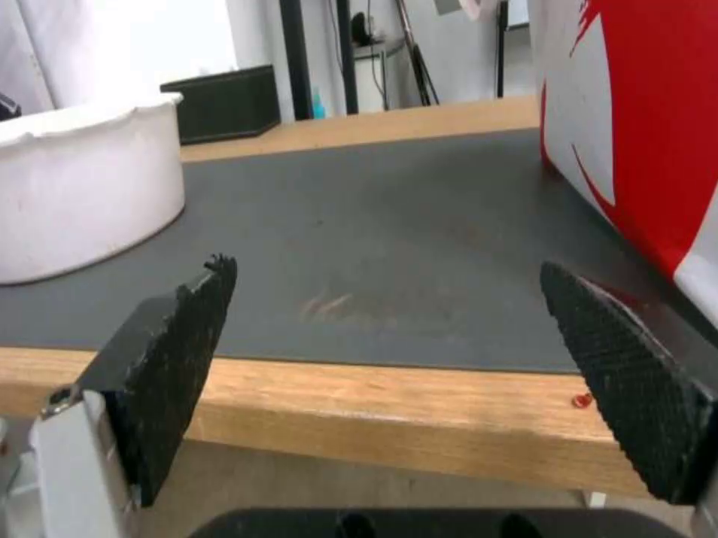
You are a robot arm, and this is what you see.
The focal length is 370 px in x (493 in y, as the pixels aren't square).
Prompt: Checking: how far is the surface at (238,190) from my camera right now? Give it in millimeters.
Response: Maybe 457 mm.

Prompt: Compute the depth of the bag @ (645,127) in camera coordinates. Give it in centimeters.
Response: The depth is 17.1 cm.

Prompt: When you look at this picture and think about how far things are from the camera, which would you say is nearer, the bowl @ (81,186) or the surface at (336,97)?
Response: That's the bowl @ (81,186).

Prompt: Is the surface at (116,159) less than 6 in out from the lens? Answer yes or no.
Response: no

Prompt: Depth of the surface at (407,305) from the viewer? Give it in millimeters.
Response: I'd estimate 234 mm.

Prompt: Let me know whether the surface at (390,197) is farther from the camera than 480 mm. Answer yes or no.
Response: no

